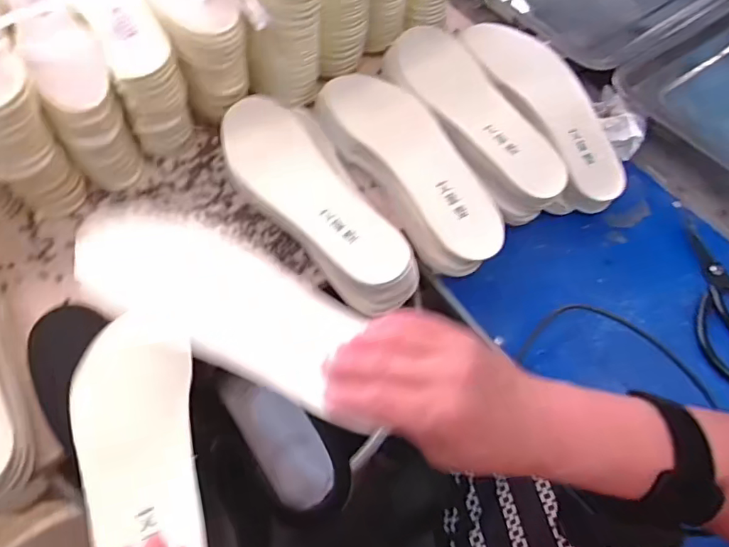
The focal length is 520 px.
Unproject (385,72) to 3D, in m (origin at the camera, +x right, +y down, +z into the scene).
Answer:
(0.023, -0.250, 0.632)

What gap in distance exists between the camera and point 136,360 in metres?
0.366

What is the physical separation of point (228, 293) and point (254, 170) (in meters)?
0.173

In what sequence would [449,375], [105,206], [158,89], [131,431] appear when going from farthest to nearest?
[105,206] > [158,89] > [131,431] > [449,375]

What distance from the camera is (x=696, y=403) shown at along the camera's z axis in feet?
1.642

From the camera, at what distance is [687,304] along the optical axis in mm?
578

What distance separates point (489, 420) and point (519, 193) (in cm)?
30.0

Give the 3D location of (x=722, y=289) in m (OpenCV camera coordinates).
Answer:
(0.372, 0.014, 0.584)

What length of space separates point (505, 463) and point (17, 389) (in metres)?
0.387

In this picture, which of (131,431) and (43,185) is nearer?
(131,431)

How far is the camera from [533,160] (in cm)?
55.5

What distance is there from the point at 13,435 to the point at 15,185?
246mm

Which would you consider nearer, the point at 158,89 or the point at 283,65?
the point at 158,89

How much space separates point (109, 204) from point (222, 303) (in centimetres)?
25.9

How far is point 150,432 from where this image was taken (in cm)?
35.2

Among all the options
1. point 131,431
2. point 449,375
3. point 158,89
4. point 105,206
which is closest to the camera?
point 449,375

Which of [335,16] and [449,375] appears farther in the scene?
[335,16]

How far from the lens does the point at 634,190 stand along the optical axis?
632 millimetres

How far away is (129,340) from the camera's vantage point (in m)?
0.368

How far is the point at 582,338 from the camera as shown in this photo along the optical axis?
556 millimetres

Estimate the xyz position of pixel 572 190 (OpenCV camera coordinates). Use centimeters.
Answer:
(22.2, -9.3, 58.1)

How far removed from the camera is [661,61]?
737 millimetres

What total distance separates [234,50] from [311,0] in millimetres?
89
